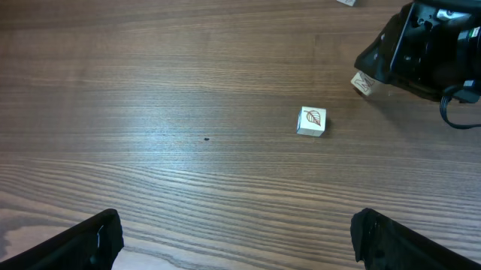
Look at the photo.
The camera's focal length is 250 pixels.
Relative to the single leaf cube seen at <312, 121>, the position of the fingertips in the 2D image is lower.
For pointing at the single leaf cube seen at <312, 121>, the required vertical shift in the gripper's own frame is down.
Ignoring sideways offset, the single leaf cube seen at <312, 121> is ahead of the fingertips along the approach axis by 21.0 centimetres.
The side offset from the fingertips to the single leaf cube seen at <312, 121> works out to 8.9 centimetres right.
